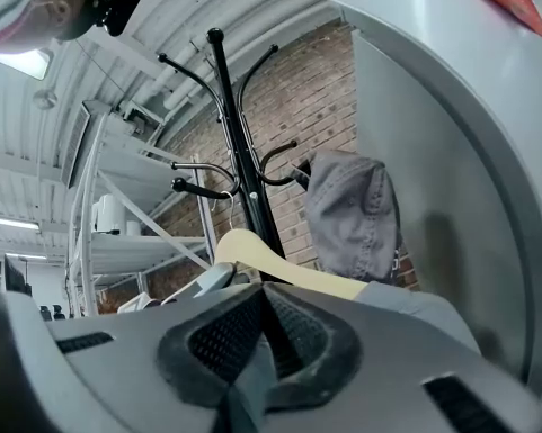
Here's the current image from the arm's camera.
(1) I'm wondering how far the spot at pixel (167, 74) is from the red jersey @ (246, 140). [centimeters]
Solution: not in this picture
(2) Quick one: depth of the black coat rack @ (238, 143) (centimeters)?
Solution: 27.6 centimetres
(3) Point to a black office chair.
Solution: no black office chair in view
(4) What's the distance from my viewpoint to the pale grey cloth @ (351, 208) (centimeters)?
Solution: 19.0 centimetres
